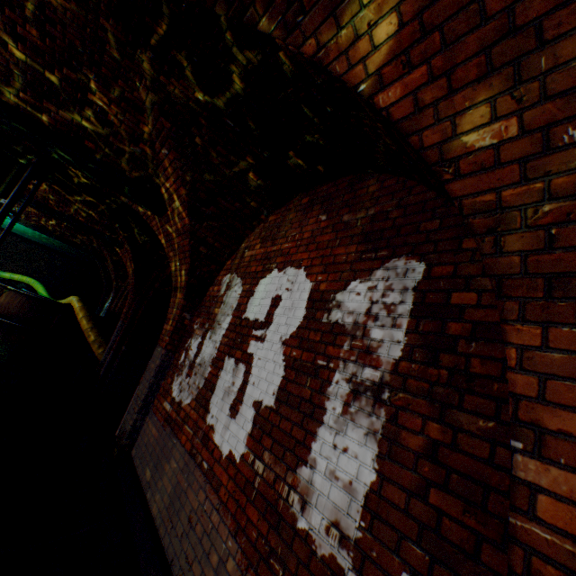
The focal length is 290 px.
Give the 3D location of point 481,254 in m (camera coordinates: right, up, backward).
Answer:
(0.85, 0.15, -1.27)

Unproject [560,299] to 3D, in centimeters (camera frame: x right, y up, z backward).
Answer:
(99, -4, -105)

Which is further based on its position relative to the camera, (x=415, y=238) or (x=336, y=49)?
(x=415, y=238)

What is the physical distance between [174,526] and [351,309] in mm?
2690

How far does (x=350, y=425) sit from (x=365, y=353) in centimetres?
47

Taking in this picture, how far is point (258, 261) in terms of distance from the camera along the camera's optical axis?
152 inches

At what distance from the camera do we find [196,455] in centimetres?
298

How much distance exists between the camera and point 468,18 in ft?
3.85

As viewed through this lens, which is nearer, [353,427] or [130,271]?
[353,427]

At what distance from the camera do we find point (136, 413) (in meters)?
4.37

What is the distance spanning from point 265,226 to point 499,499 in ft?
12.1

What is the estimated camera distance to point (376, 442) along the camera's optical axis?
166 centimetres

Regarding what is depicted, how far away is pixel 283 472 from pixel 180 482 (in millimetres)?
1598

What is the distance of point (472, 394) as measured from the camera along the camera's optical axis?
1.41 m

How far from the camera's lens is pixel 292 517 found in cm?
186

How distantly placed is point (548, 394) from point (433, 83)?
1.39 metres

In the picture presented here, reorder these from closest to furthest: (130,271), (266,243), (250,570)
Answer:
(250,570) → (266,243) → (130,271)

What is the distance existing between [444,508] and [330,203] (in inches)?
105

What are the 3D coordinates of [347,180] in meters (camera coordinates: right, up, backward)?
(0.64, 1.15, -3.07)

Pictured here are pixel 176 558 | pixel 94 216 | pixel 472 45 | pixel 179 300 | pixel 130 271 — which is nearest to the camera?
pixel 472 45

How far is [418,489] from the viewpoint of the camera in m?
1.41

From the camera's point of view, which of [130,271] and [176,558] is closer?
[176,558]

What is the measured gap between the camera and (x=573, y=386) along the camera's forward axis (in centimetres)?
97
